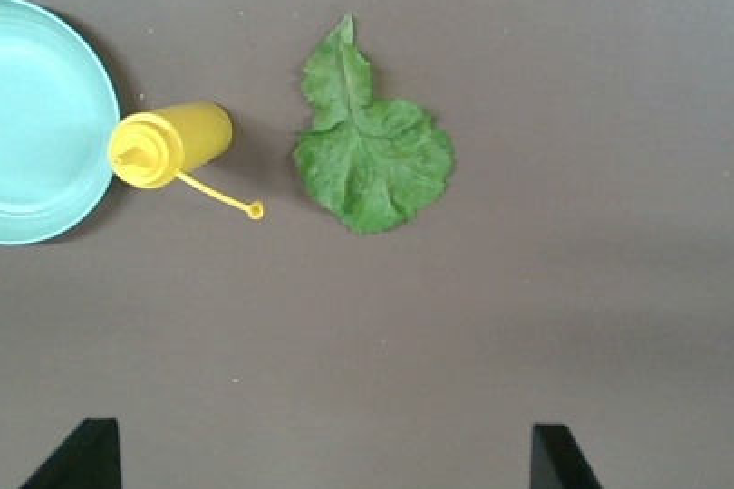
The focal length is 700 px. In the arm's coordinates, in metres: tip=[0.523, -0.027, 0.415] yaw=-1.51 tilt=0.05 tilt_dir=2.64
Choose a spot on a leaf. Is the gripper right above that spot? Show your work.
Leaf: at (376, 162)
Where the gripper would land: (374, 176)
Offset right in the picture ≈ 0.002 m
Offset up in the picture ≈ 0.012 m
Picture right, in the arm's axes = (cos(yaw), sin(yaw)) = (cos(-1.51), sin(-1.51)) = (0.061, -0.998)
Picture up, in the arm's axes = (-sin(yaw), cos(yaw)) = (0.998, 0.061)
Move = offset right · picture right + offset up · picture up = 0.002 · (0.061, -0.998) + 0.012 · (0.998, 0.061) = (0.012, -0.001) m
New position = tip + move = (0.523, -0.027) + (0.012, -0.001) = (0.535, -0.028) m
Length of the move = √(0.012² + (-0.001)²) = 0.012 m
Lined up (within 0.02 m)? 0.012 < 0.02, so yes
